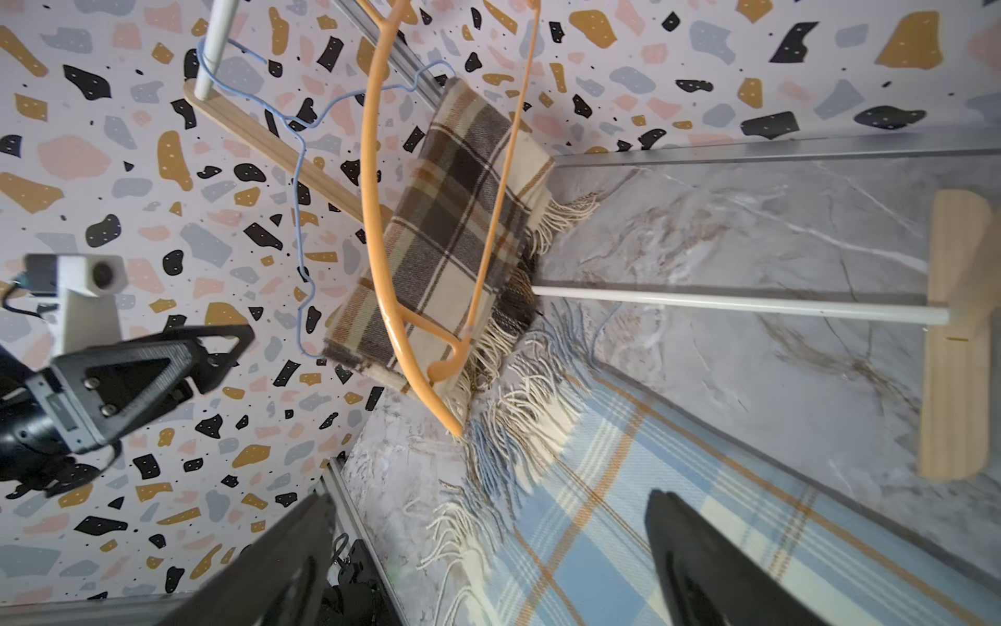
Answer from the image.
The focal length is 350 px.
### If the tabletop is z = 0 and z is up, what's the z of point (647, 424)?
Point (647, 424) is 1.8 centimetres above the tabletop.

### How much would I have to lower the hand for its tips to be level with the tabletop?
To bring its tips level with the tabletop, the hand must descend 32.2 centimetres.

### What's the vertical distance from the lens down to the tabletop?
The lens's height over the tabletop is 40.5 centimetres.

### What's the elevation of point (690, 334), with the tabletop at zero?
Point (690, 334) is 0.0 centimetres above the tabletop.

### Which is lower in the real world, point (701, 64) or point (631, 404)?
The one that's lower is point (631, 404).

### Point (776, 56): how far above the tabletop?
Measured up from the tabletop, point (776, 56) is at 8.9 centimetres.

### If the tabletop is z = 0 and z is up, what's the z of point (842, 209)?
Point (842, 209) is 0.0 centimetres above the tabletop.

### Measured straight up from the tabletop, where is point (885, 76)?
Measured up from the tabletop, point (885, 76) is at 4.5 centimetres.

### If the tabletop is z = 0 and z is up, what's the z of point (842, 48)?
Relative to the tabletop, the height of point (842, 48) is 8.0 centimetres.

